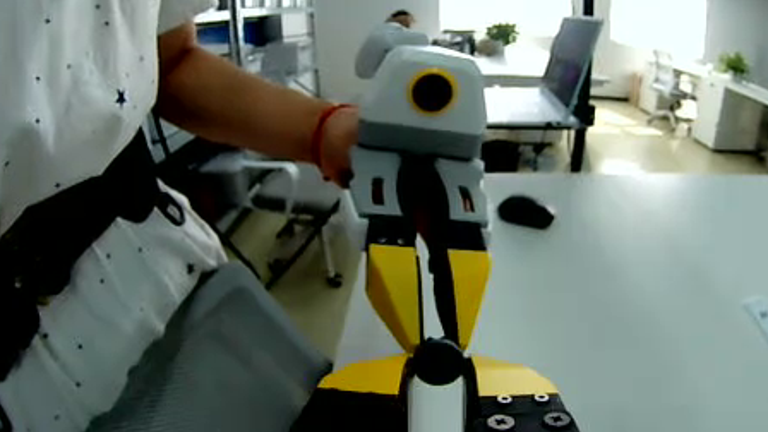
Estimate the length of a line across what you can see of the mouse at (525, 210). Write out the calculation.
Physical span ~ 9.4 cm
Edges: (500, 205), (553, 217)
Span in pixels = sqrt((553 - 500)**2 + (217 - 205)**2) = 54 px
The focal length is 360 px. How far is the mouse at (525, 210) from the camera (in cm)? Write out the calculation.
Depth = focal length * physical span / span in pixels = 360 * 9.4 / 54 = 62.7 cm
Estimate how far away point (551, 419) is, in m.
0.066
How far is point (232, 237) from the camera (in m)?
1.766
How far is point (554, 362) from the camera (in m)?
0.350
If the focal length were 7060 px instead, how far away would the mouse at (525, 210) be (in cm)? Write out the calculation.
Depth = focal length * physical span / span in pixels = 7060 * 9.4 / 54 = 1229.0 cm
